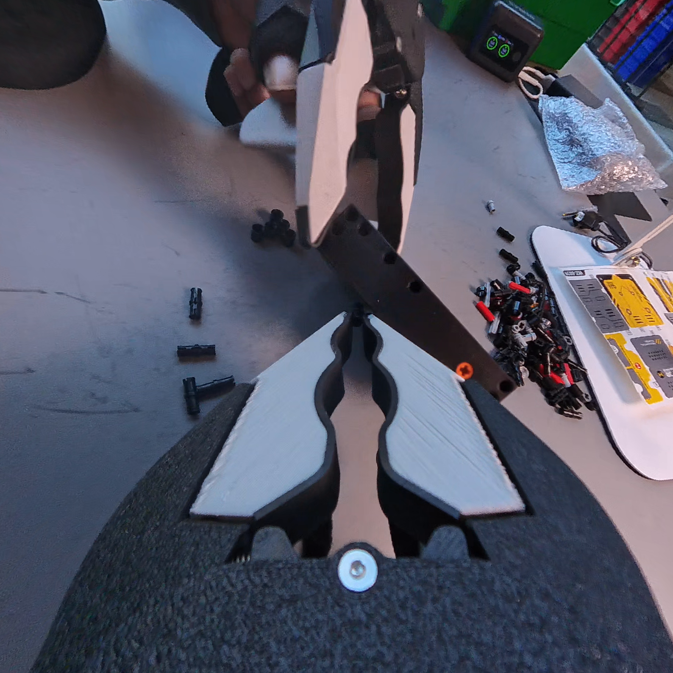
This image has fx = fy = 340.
Prompt: Estimate depth: the spot at (151,505). Give it in cm.
Response: approximately 6.6 cm

Prompt: Please give distance of the spot at (151,505) from the spot at (354,524). Give it in cm.
Response: approximately 10.7 cm

Prompt: How far from the camera would you say the spot at (199,78) is (cm)?
Response: approximately 26.3 cm

